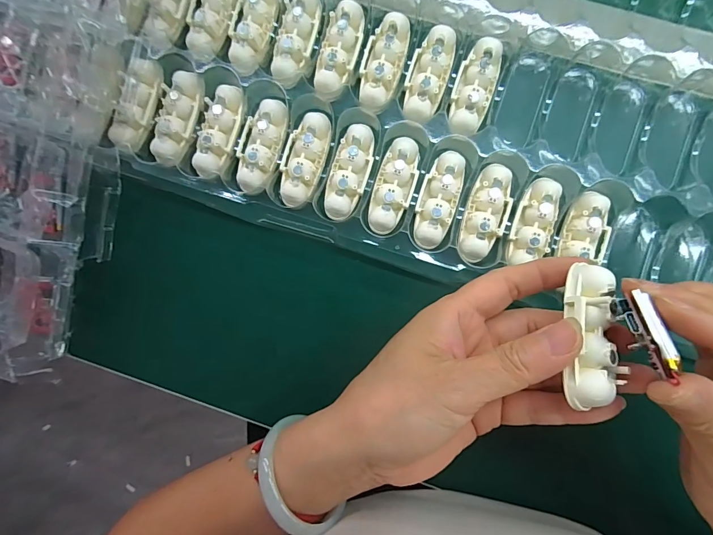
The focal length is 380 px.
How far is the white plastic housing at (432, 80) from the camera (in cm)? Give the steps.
Opposite edges: (444, 25), (413, 121)
Real size: about 6.5 cm
Size in the image = sqrt((444 - 413)^2 + (121 - 25)^2) = 101 px
Distance = focal length * real size / size in the image = 380 * 6.5 / 101 = 24.5 cm
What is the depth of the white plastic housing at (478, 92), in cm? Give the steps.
Opposite edges: (491, 36), (458, 134)
Real size: about 6.7 cm
Size in the image = sqrt((491 - 458)^2 + (134 - 36)^2) = 103 px
Distance = focal length * real size / size in the image = 380 * 6.7 / 103 = 24.7 cm
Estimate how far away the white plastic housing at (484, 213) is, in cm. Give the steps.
Opposite edges: (502, 165), (470, 263)
Real size: about 6.6 cm
Size in the image = sqrt((502 - 470)^2 + (263 - 165)^2) = 103 px
Distance = focal length * real size / size in the image = 380 * 6.6 / 103 = 24.3 cm
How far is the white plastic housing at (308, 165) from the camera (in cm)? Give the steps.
Opposite edges: (319, 111), (288, 207)
Real size: about 6.6 cm
Size in the image = sqrt((319 - 288)^2 + (207 - 111)^2) = 101 px
Distance = focal length * real size / size in the image = 380 * 6.6 / 101 = 24.8 cm
